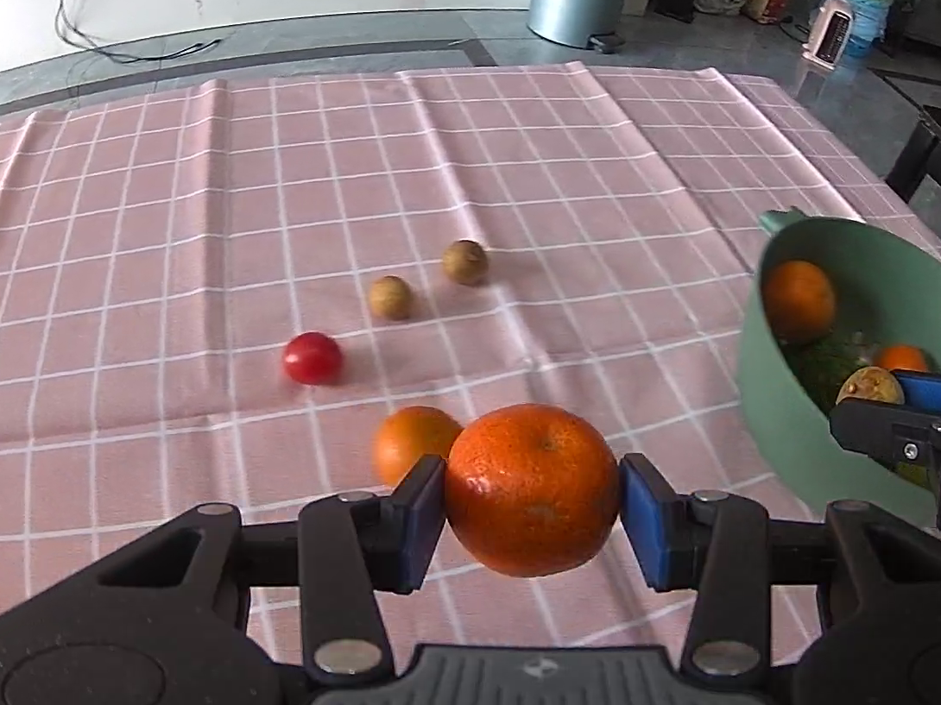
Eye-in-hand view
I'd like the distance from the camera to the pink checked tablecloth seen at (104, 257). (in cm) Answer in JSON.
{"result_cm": 34.0}
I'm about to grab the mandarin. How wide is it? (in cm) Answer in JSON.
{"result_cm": 3.7}
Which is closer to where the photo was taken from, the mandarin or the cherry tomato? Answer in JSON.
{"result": "mandarin"}
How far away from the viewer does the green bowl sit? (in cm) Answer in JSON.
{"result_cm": 29.2}
